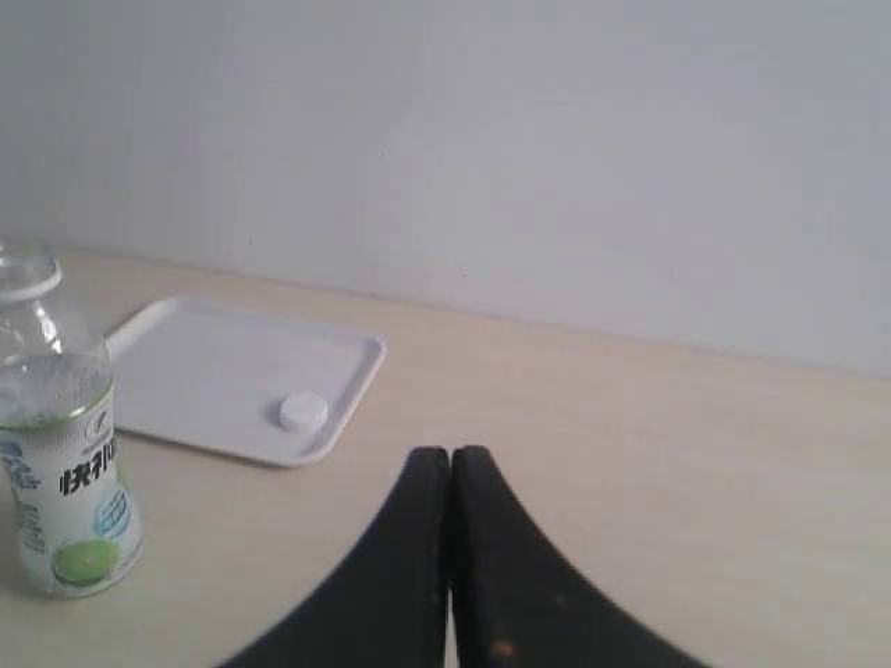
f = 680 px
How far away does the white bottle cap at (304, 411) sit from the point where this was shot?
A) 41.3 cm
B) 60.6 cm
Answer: B
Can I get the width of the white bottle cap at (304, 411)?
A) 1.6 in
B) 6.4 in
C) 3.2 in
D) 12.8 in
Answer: A
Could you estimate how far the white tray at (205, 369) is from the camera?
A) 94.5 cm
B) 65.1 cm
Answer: B
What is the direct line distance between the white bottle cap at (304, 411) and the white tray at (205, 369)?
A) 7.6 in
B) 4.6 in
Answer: B
